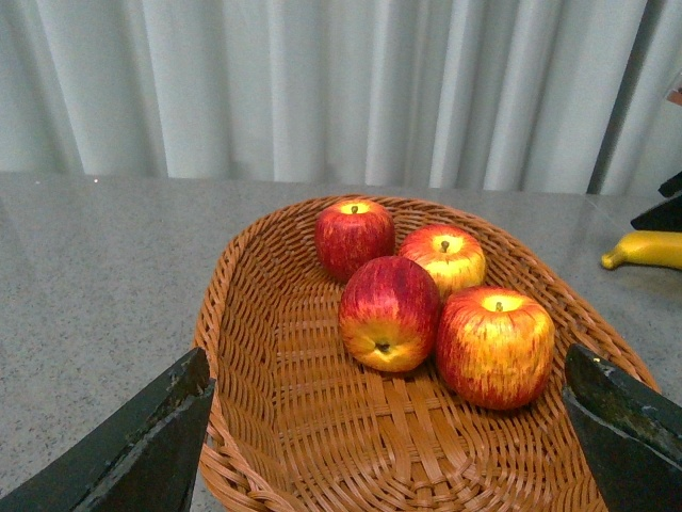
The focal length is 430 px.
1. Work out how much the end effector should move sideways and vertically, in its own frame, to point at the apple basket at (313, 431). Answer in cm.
It's 2.4 centimeters left and 13.8 centimeters down.
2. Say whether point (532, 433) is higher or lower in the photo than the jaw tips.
In the photo, point (532, 433) appears lower than the jaw tips.
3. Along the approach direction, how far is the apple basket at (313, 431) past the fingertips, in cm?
8.6 centimeters forward.
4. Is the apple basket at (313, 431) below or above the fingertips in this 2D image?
The apple basket at (313, 431) appears below the fingertips in the 2D image.
